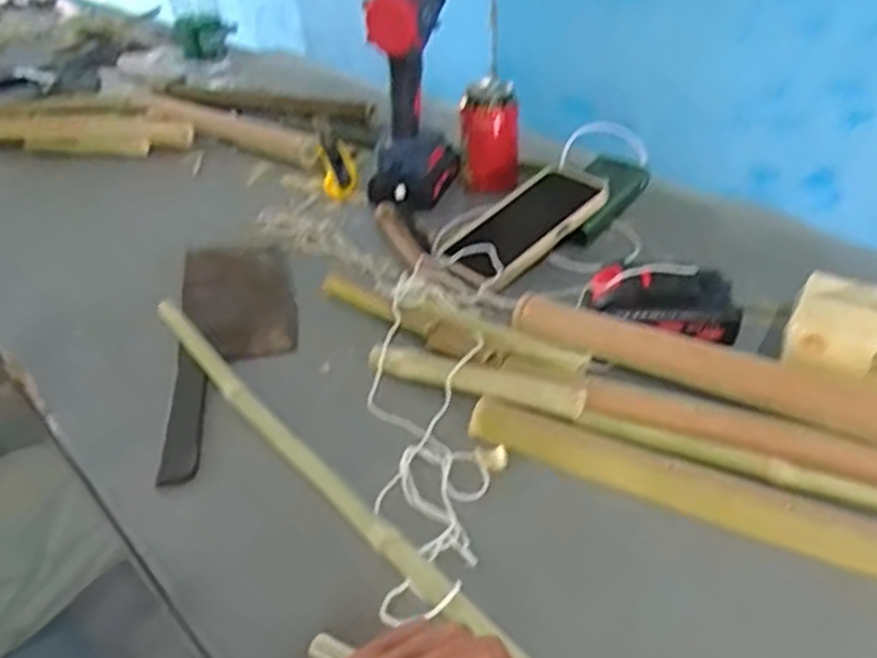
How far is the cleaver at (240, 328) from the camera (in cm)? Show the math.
Edge pixels: (224, 246), (191, 478)
True size parallel to the image plane ≈ 19.2 cm
Size in pixels = √((224 − 191)² + (478 − 246)²) = 234 px
Focal length ≈ 780 px
Depth = focal length × true size ÷ size in pixels = 780 × 19.2 ÷ 234 = 64.0 cm
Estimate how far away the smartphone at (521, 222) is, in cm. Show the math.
Edge pixels: (455, 274), (602, 179)
True size parallel to the image plane ≈ 16.8 cm
Size in pixels = √((602 − 455)² + (274 − 179)²) = 175 px
Depth = focal length × true size ÷ size in pixels = 780 × 16.8 ÷ 175 = 74.9 cm
